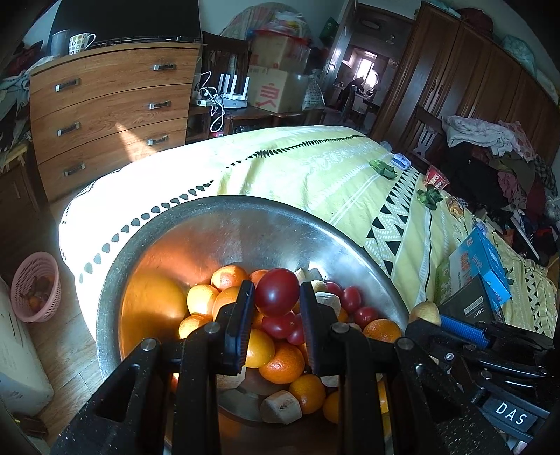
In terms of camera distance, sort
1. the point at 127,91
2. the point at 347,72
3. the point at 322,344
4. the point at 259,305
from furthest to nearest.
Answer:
the point at 347,72, the point at 127,91, the point at 259,305, the point at 322,344

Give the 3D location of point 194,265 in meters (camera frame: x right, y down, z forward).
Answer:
(-0.080, 0.030, 0.189)

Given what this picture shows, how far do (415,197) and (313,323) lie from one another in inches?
31.39

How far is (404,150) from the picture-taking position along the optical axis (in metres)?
1.63

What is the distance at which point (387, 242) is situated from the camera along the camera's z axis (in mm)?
410

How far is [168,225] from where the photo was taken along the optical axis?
15.8 centimetres

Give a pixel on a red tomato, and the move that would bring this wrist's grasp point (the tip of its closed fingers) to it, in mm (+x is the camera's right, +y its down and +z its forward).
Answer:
(277, 292), offset (-1, -4, -20)

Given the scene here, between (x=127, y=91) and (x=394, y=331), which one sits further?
(x=127, y=91)

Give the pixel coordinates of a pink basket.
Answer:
(35, 287)

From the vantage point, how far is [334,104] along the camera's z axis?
4.11m

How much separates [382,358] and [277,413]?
0.12 metres

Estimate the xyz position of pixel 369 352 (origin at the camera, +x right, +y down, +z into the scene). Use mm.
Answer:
(31, 41, 62)

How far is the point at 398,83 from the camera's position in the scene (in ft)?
4.55

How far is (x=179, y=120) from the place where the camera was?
33.66 inches

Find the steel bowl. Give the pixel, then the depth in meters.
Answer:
(224,224), 0.211 meters

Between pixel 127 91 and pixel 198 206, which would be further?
pixel 127 91

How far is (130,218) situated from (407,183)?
92.6cm

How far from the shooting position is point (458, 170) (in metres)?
1.09

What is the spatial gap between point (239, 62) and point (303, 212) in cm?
155.2

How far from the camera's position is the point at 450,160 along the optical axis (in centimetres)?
112.2
